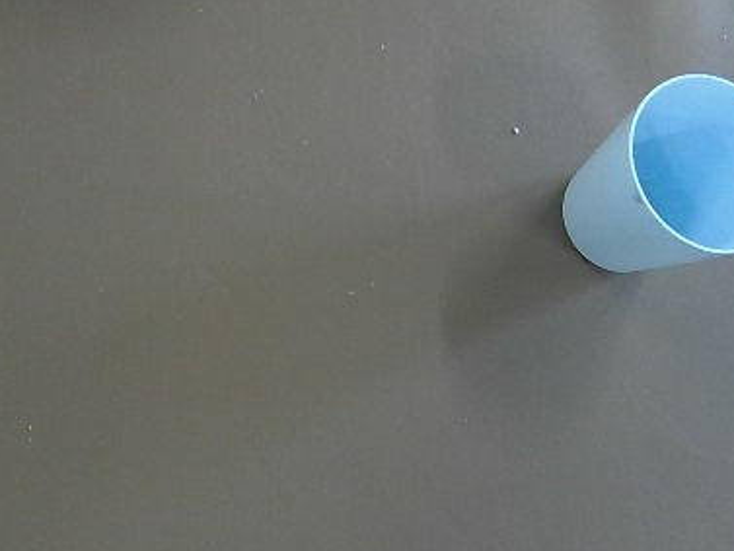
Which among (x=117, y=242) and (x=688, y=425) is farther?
(x=688, y=425)

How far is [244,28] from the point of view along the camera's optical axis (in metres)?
0.423

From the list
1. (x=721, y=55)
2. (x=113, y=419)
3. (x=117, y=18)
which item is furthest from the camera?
(x=721, y=55)

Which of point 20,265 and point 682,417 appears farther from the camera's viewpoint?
point 682,417

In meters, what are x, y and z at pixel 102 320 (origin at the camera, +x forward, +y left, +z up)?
(0.377, 0.110, -0.019)

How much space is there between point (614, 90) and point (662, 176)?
5.4 cm

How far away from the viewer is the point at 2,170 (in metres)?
0.381

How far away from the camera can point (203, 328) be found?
0.387m

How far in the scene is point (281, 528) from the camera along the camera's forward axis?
0.375 m

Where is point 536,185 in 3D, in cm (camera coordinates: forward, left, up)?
(44.3, -8.2, 4.4)

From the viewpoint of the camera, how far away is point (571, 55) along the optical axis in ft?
1.524

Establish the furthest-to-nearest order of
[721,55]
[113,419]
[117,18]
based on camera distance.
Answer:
[721,55] → [117,18] → [113,419]

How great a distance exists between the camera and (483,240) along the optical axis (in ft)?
1.407

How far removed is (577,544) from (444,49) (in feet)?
0.793

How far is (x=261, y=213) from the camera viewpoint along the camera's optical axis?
0.405 m

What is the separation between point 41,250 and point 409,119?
178mm

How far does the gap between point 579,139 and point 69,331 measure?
0.852 feet

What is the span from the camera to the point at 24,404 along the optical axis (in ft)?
1.186

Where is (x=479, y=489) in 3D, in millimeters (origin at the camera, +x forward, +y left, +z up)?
(400, -50, -95)

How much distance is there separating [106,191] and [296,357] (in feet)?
0.357

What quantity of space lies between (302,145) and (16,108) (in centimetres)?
12.4

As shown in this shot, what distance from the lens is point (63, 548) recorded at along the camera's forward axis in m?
0.353

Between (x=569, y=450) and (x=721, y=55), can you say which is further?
(x=721, y=55)
